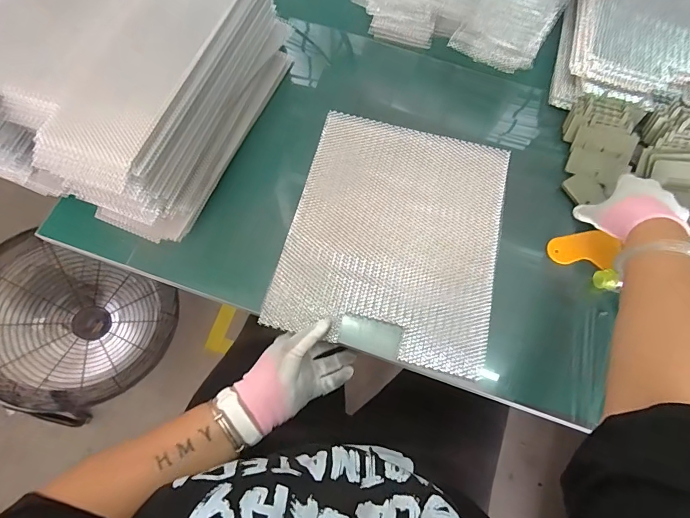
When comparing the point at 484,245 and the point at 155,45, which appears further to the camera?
the point at 484,245

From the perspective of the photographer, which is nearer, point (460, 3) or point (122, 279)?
point (460, 3)

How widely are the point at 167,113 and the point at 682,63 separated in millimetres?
701

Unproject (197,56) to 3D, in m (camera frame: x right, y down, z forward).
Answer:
(-0.164, -0.225, 0.437)

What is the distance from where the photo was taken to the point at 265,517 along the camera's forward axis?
254 mm

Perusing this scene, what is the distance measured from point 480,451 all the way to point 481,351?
222 mm

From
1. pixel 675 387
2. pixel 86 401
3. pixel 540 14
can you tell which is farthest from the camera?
pixel 86 401

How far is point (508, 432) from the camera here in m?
1.088

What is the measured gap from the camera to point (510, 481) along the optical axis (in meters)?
1.058

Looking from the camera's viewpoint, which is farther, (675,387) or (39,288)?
(39,288)

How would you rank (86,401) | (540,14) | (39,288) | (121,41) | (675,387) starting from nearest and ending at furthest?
1. (675,387)
2. (121,41)
3. (540,14)
4. (39,288)
5. (86,401)

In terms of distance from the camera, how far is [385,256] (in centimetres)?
52.5

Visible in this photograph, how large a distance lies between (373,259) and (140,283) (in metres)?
0.740

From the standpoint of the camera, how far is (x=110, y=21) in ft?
1.468

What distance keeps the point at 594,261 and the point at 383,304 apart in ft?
0.949

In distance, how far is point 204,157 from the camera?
0.499 m

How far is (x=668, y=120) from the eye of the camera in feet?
1.868

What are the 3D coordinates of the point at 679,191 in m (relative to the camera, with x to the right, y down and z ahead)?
(0.476, -0.095, 0.560)

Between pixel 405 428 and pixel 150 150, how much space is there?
1.832ft

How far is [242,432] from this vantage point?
16.20 inches

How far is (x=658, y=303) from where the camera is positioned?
1.204 ft

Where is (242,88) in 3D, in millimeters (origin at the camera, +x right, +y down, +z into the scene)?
(-140, -231, 535)

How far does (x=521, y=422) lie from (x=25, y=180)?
1191 millimetres
